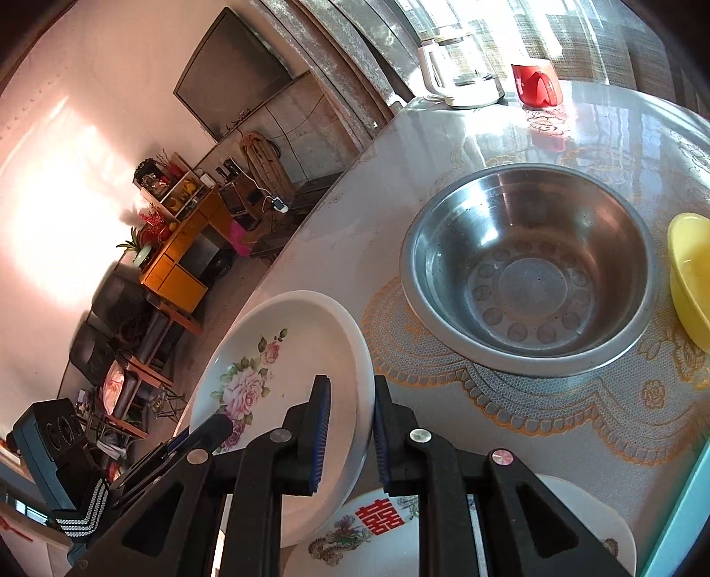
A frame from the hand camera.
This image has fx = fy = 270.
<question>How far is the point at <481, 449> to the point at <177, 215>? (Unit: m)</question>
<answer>3.0</answer>
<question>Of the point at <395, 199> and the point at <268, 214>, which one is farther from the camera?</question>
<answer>point at <268, 214></answer>
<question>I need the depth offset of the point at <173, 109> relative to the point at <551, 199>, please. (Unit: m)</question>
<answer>1.3</answer>
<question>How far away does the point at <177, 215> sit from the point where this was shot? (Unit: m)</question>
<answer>2.3</answer>
